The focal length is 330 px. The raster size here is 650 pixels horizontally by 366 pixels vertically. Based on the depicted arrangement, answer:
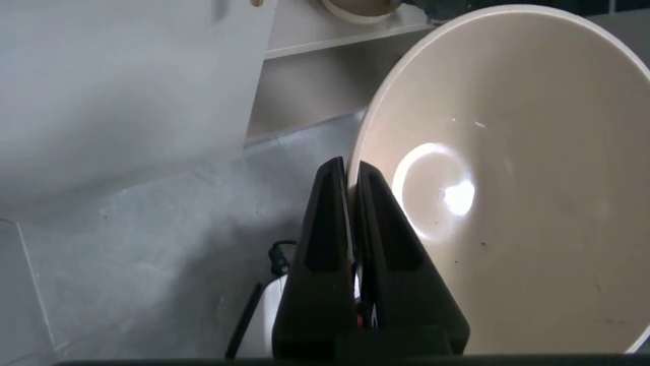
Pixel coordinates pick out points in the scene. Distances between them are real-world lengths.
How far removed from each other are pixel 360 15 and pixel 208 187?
0.488 m

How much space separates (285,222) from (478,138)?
0.653m

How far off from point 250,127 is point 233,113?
209 mm

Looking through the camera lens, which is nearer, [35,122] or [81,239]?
[35,122]

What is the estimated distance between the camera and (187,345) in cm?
67.3

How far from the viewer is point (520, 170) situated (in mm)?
187

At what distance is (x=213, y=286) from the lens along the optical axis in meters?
0.714

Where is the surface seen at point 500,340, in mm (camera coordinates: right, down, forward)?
(88, 77, 165)

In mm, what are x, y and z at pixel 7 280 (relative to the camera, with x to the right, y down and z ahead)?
(-523, 152, 539)

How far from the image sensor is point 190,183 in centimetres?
74.8

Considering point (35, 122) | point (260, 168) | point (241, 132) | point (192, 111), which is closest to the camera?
point (35, 122)

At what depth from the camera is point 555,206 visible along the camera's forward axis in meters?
0.180

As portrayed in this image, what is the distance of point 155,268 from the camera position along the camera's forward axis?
0.683 meters

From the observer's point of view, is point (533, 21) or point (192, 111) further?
point (192, 111)

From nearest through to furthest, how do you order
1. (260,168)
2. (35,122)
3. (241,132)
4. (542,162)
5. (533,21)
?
1. (533,21)
2. (542,162)
3. (35,122)
4. (241,132)
5. (260,168)

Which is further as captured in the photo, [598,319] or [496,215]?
[496,215]

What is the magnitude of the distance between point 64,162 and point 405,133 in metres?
0.476

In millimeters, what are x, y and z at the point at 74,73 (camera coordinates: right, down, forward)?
(-230, -104, 300)

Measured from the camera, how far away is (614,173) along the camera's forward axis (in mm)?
162

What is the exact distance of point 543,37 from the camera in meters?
0.143

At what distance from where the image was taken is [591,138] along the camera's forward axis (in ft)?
0.545

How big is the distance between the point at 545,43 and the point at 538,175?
7.2cm

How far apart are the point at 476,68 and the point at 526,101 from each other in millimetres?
37
